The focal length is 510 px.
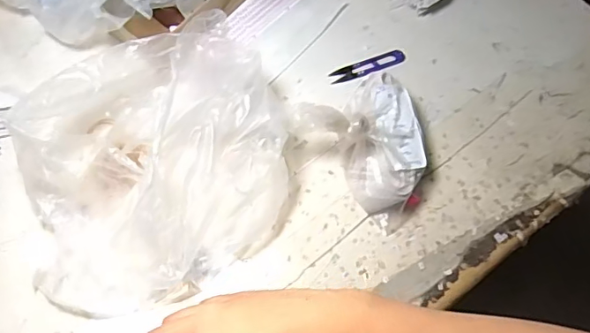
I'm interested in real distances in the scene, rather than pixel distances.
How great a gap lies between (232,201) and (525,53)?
0.46 metres

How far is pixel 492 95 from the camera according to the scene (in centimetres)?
71.0

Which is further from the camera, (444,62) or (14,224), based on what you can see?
(444,62)

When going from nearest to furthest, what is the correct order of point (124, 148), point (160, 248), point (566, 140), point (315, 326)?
point (315, 326)
point (160, 248)
point (124, 148)
point (566, 140)

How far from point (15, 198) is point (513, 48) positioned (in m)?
0.70

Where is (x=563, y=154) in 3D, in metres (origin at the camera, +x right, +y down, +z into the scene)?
(0.335, -0.015, 0.672)

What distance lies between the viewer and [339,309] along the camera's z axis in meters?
0.34

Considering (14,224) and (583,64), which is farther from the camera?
(583,64)

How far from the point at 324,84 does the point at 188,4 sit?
0.22 meters

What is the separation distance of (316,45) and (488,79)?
0.24 m

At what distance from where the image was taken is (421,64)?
71.9cm

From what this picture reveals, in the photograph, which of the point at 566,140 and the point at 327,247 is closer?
the point at 327,247

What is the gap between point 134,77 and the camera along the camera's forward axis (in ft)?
1.91

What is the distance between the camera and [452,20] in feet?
2.47

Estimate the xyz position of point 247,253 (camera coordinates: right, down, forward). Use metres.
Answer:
(-0.056, 0.101, 0.587)

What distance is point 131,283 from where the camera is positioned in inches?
21.54

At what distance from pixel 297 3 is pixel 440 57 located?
21.5 centimetres

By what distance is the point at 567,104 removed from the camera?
706 millimetres

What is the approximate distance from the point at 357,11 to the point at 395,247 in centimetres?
35.4

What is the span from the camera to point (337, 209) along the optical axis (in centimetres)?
61.7

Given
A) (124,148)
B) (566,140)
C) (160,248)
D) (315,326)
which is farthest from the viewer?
(566,140)

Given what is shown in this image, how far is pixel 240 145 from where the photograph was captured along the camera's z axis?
0.54 meters

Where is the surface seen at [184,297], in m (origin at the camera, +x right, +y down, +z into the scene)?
(-0.125, 0.147, 0.561)
